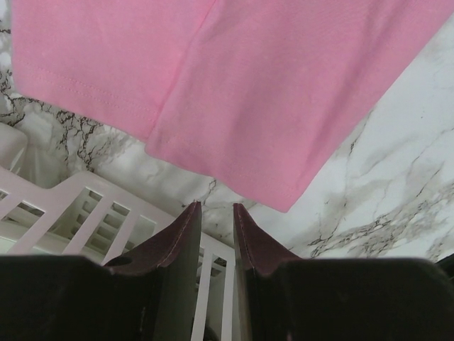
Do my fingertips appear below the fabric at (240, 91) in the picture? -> yes
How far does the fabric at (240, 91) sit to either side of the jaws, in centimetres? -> right by 1.4 centimetres
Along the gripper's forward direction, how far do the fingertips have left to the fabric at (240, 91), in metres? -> 0.075 metres
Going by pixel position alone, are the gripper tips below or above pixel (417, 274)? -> above
